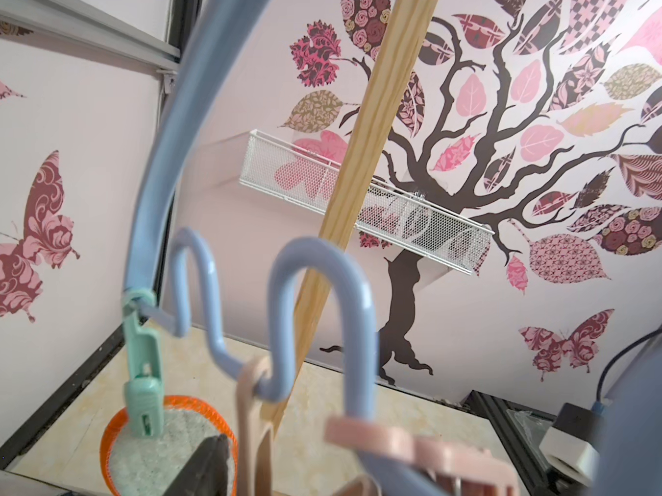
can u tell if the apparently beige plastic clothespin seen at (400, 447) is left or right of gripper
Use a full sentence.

The apparently beige plastic clothespin seen at (400, 447) is positioned to the gripper's right.

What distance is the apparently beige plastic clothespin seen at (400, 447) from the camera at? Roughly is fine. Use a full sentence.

The apparently beige plastic clothespin seen at (400, 447) sits 0.06 metres from the camera.

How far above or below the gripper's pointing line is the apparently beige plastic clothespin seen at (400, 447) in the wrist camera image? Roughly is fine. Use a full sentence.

From the hand camera's perspective, the apparently beige plastic clothespin seen at (400, 447) is offset from the gripper centerline by 0.03 metres up.

